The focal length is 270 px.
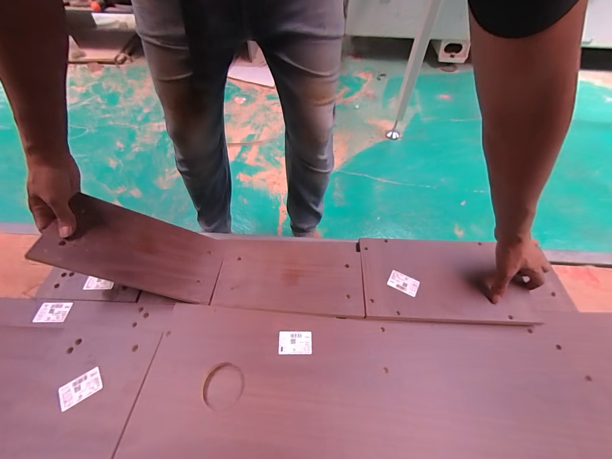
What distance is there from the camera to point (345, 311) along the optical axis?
0.567m

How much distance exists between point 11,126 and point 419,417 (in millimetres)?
2331

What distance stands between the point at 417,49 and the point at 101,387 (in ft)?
4.835

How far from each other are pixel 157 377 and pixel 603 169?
2208 millimetres

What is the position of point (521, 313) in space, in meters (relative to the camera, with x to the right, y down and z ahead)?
(0.428, 0.167, 0.546)

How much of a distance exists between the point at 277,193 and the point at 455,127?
1.140m

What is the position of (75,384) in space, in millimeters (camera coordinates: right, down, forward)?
(-390, 263, 464)

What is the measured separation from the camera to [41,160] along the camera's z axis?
1.494 ft

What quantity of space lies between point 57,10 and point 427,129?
1.589 meters

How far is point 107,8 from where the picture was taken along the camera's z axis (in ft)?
5.584

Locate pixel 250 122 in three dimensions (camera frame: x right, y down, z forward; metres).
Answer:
(-0.318, -0.615, 1.583)

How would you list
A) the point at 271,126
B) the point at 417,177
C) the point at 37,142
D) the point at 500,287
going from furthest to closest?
the point at 271,126
the point at 417,177
the point at 500,287
the point at 37,142

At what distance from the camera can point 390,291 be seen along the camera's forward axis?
584mm

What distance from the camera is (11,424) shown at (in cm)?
44.2

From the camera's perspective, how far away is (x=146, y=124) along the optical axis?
1.493 meters

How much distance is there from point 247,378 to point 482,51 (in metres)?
0.571

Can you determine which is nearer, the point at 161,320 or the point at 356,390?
the point at 356,390

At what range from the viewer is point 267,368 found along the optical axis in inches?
19.45

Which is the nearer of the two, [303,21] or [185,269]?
[303,21]

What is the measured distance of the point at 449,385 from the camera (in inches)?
19.32

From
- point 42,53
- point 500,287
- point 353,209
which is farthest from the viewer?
point 353,209

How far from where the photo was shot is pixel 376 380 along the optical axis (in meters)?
0.490
